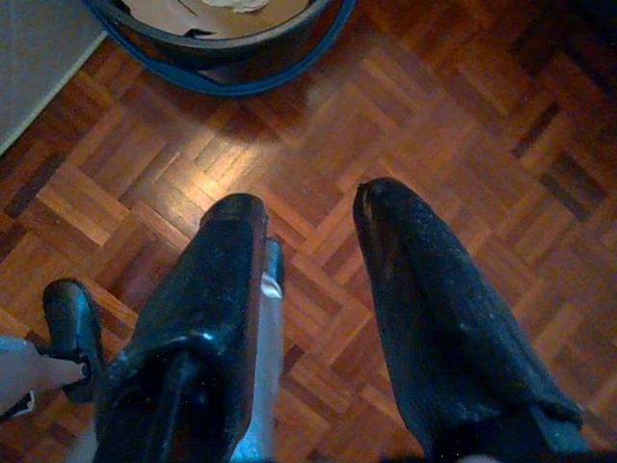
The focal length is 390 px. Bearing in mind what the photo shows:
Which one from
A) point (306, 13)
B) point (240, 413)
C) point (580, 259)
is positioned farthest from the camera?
point (580, 259)

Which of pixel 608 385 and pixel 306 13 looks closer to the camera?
pixel 306 13

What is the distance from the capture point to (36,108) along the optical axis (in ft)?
2.003

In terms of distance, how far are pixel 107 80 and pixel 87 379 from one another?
1.536ft

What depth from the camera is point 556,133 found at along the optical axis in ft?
2.343

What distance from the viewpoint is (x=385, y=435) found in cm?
72.4

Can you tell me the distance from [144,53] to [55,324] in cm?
42.7

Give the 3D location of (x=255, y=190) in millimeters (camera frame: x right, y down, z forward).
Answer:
(-87, -66, 663)

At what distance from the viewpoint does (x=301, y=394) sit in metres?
0.697

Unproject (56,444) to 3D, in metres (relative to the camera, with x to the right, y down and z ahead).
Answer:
(-0.422, 0.362, 0.652)

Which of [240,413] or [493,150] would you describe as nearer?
[240,413]

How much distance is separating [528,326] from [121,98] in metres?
0.840

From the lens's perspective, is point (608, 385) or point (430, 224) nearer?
point (430, 224)

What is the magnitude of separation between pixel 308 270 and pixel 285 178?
16.6 centimetres

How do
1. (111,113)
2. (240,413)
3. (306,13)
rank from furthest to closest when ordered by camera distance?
(111,113)
(306,13)
(240,413)

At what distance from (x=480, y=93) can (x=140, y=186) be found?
623 millimetres

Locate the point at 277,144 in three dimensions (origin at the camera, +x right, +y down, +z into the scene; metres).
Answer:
(-0.051, -0.145, 0.662)

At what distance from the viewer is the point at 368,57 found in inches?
26.17

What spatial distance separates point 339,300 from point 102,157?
0.469 meters

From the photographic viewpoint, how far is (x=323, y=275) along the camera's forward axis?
687 millimetres

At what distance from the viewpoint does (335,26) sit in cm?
54.8

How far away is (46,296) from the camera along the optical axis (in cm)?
61.8

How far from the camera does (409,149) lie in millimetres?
690
